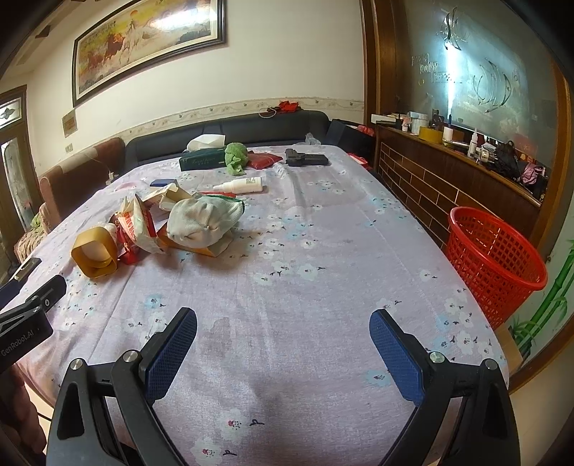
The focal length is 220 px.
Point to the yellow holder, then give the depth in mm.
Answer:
[94, 256], 238 mm

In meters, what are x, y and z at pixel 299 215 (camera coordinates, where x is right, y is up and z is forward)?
(0.026, 0.050, 0.340)

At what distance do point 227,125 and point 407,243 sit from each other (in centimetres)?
163.4

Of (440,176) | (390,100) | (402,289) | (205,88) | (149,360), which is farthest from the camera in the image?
(205,88)

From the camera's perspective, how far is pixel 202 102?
1.508m

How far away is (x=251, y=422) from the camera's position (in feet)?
0.372

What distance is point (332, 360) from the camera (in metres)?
0.156

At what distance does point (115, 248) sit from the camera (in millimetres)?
249

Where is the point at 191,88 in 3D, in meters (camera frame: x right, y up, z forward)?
(-0.792, 1.376, 1.420)

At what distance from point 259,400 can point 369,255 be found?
0.204m

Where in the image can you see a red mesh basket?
[497,258]

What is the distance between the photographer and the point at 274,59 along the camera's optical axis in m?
1.310

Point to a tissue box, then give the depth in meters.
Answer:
(202, 159), 0.574 meters

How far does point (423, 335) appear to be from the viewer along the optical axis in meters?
0.160

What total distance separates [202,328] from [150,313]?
6.6cm

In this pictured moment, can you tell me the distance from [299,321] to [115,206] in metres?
0.537

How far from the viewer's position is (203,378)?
0.465 feet

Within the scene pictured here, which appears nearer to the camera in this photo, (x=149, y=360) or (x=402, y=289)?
(x=149, y=360)

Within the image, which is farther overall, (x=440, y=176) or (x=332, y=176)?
(x=440, y=176)

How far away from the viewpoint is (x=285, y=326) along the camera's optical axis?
0.186m
